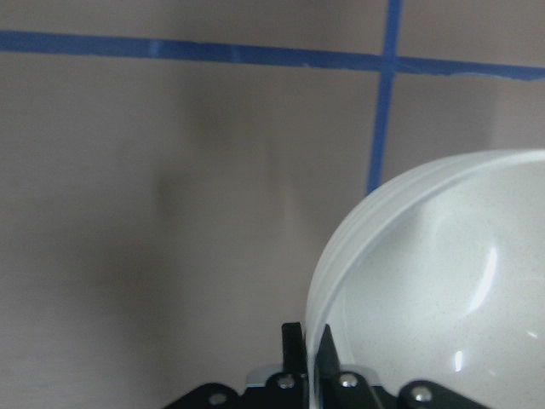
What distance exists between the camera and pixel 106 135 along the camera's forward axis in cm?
21.3

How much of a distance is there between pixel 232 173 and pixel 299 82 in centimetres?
6.8

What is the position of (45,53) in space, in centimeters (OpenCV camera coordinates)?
(-11.5, -7.7, 19.8)

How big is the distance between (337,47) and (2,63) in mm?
180

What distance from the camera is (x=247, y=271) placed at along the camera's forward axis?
0.822ft

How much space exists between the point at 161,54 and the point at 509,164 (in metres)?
0.177

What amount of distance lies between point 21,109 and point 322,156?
0.166 metres

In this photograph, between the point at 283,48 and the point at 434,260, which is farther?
the point at 283,48

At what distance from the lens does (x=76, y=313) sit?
0.228 metres

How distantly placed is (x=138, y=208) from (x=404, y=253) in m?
0.147

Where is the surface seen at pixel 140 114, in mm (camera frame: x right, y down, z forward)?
(-73, -50, 215)

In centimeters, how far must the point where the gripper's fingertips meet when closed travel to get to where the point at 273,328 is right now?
10.8

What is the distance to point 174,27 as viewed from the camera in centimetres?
21.2

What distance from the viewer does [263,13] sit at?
22.3 cm

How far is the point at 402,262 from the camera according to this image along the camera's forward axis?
7.81 inches

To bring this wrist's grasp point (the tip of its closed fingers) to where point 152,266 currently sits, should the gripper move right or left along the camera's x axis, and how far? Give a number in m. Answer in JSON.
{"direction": "left", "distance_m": 0.085}

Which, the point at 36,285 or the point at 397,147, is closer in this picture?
the point at 36,285

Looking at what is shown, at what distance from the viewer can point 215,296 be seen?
248mm

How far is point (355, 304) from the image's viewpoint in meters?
0.197

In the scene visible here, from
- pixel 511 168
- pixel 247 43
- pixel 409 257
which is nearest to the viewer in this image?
pixel 511 168

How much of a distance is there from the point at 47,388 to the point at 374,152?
9.64 inches

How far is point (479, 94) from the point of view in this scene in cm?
27.0

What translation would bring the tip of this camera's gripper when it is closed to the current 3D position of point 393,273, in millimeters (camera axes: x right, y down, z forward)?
(48, -23, 39)

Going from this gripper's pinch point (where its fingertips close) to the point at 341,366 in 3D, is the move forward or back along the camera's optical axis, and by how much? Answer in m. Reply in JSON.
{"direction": "back", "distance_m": 0.030}

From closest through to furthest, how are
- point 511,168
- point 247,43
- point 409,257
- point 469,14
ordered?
point 511,168 < point 409,257 < point 247,43 < point 469,14

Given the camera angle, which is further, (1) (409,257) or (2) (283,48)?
(2) (283,48)

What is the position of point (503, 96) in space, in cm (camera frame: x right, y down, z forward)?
(16.0, -7.7, 27.6)
